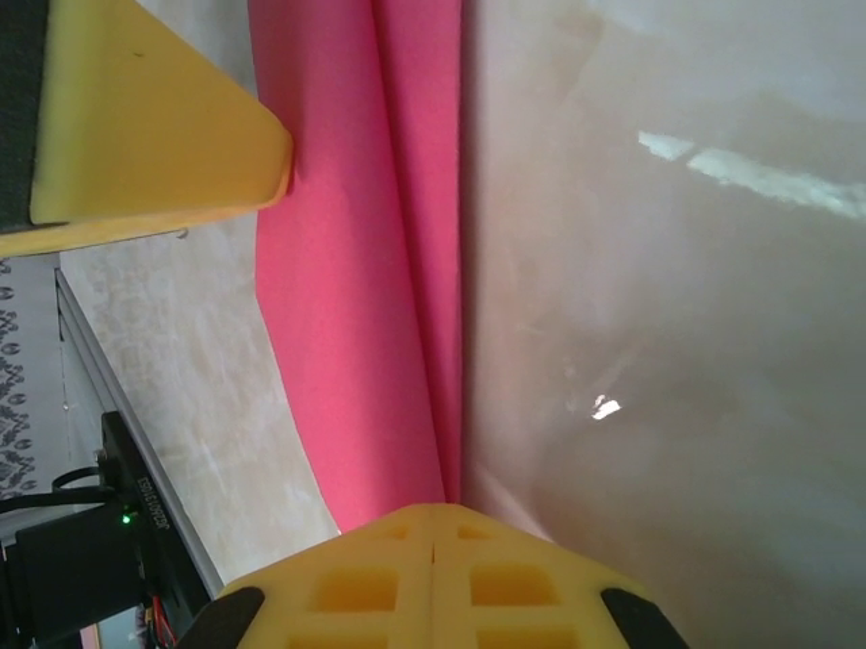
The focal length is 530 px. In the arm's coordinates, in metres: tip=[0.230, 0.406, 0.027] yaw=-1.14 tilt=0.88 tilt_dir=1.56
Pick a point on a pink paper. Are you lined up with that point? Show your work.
Pink paper: at (359, 250)
Going straight down, the gripper lands at: (503, 501)
Gap right in the picture ~ -0.026 m
Gap up in the picture ~ 0.049 m
Picture right, in the arm's axes = (cos(yaw), sin(yaw)) = (cos(-1.14), sin(-1.14)) = (0.418, -0.909)
Picture up, in the arm's axes = (-sin(yaw), cos(yaw)) = (0.909, 0.418)
Move = gap right * picture right + gap up * picture up = -0.026 * (0.418, -0.909) + 0.049 * (0.909, 0.418) = (0.034, 0.044) m
Goal = tip + move = (0.230, 0.406) + (0.034, 0.044) = (0.264, 0.450) m
Distance to move = sqrt(0.034**2 + 0.044**2) = 0.056 m
Lined up (within 0.02 m)? 0.056 >= 0.02, so no
